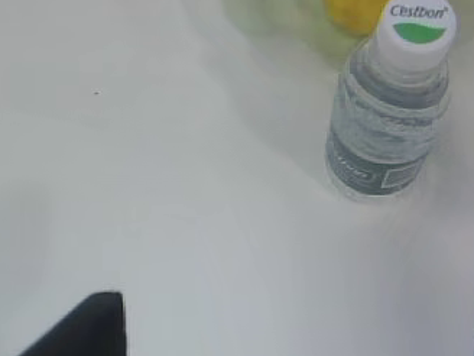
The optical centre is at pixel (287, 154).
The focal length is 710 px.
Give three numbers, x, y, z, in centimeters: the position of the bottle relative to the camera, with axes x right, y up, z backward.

(4.7, 2.7, -32.1)

